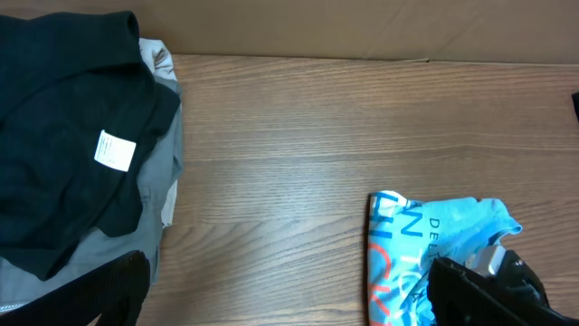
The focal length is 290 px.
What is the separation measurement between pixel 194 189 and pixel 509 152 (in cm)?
53.4

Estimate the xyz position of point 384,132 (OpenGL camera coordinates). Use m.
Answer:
(0.152, 0.050, -0.476)

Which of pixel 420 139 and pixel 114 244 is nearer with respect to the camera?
pixel 114 244

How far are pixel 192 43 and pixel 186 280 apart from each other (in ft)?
1.064

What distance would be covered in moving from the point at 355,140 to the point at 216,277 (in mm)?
285

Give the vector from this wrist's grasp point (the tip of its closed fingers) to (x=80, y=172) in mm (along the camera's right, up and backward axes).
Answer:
(-183, 26, -160)

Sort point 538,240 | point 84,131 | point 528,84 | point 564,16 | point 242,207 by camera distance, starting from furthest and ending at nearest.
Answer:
point 528,84, point 538,240, point 564,16, point 242,207, point 84,131

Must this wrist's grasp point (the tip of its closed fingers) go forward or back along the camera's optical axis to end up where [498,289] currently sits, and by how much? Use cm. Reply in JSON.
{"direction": "back", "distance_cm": 2.5}

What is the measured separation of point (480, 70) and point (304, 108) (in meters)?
0.350

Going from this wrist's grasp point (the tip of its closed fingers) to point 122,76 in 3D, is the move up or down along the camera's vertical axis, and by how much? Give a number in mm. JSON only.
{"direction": "up", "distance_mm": 113}

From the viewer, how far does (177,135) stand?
1.170 ft

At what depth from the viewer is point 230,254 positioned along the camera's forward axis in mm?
397

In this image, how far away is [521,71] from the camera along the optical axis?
1.823 feet

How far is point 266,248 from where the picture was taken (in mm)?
408

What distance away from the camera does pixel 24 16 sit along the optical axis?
0.339 metres

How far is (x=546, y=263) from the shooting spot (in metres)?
0.482

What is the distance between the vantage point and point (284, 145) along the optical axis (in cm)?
44.2

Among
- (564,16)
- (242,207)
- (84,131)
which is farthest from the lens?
(564,16)

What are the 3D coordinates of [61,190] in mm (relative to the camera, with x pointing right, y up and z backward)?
(-197, -23, -250)

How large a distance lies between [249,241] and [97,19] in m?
0.303

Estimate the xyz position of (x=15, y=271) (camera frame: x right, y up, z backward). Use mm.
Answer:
(-269, -106, -286)

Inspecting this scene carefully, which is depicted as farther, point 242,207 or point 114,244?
point 242,207

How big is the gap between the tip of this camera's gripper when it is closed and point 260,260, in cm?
32.6

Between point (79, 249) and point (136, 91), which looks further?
point (79, 249)

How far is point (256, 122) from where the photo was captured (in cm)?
44.1

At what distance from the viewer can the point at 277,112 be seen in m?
0.450

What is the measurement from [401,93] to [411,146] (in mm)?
92
